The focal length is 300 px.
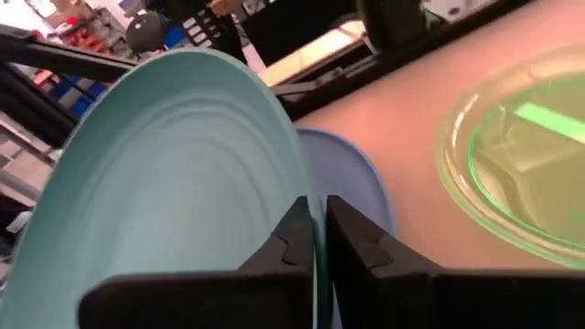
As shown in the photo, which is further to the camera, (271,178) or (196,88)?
(196,88)

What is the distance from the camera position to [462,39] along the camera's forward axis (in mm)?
238

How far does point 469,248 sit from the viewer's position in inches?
5.42

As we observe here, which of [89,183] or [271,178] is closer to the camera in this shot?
[271,178]

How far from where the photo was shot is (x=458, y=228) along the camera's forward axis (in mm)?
146

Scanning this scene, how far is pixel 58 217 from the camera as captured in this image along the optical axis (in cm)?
18.9

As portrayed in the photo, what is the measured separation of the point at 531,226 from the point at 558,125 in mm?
61

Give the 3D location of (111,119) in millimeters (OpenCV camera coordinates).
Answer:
(-114, -29, 187)

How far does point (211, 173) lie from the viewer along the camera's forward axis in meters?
0.157

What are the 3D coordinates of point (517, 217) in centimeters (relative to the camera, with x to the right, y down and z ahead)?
(10.4, 2.4, 13.5)

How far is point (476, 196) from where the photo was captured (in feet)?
0.494

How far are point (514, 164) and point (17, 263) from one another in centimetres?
28.8

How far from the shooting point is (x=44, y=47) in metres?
0.267

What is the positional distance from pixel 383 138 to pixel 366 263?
0.535 feet

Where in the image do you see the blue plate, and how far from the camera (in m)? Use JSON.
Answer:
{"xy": [352, 178], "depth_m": 0.187}

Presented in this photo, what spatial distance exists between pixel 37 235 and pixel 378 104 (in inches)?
9.98

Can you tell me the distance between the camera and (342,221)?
83mm
